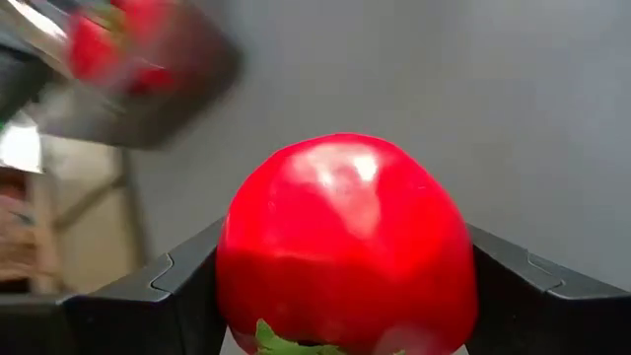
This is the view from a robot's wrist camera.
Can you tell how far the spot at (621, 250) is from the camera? 13.3 cm
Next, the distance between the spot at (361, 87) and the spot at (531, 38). 9.5 cm
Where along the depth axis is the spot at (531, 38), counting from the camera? 16.7 cm
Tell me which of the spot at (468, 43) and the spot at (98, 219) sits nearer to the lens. The spot at (468, 43)
